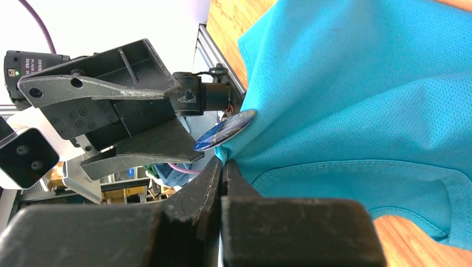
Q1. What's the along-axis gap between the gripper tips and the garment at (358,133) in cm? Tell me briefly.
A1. Close to 2 centimetres.

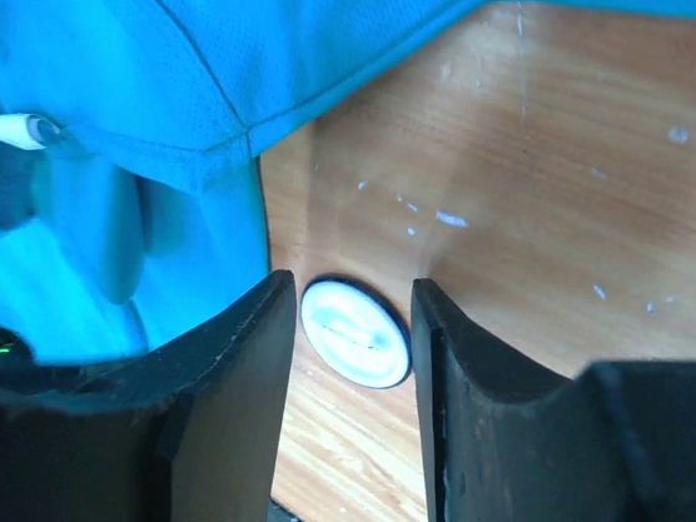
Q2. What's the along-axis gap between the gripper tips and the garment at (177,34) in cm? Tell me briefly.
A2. Close to 3 centimetres.

